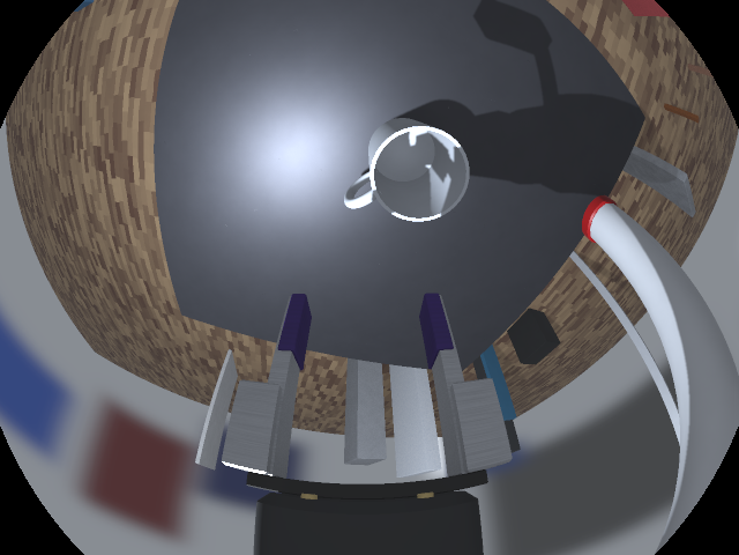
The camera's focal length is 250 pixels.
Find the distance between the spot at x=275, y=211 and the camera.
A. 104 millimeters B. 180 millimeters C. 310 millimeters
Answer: C.
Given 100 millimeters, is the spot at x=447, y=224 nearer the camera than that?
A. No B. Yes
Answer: A.
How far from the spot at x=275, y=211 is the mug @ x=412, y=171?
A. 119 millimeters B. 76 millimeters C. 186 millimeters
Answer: C.
